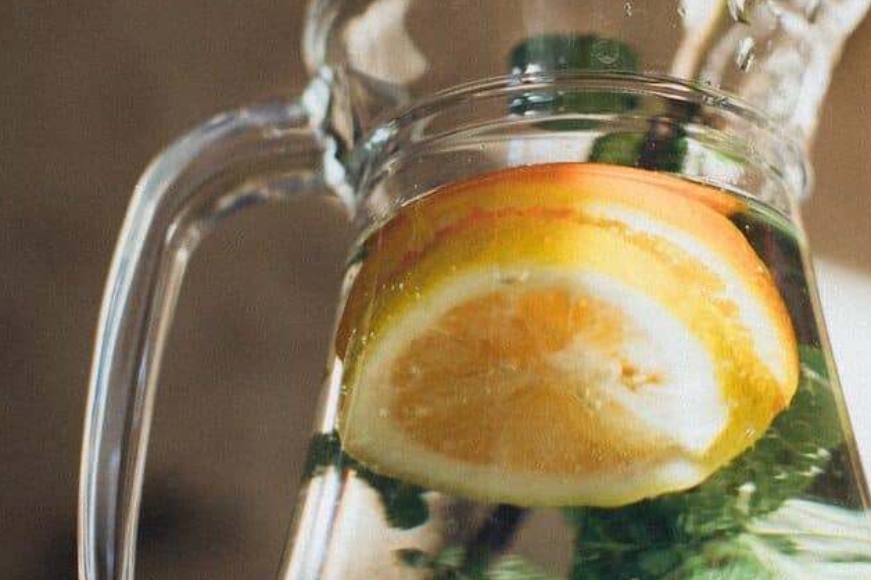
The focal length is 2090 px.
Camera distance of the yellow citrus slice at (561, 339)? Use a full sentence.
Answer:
Relative to the camera, the yellow citrus slice at (561, 339) sits at a depth of 0.371 m.
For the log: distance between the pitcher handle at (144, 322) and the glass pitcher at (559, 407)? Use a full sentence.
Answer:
The direct distance between the pitcher handle at (144, 322) and the glass pitcher at (559, 407) works out to 0.113 m.
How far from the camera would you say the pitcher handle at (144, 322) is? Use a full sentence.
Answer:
The scene depth at the pitcher handle at (144, 322) is 0.440 m.
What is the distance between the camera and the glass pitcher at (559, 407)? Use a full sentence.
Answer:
The glass pitcher at (559, 407) appears at a camera distance of 0.367 m.
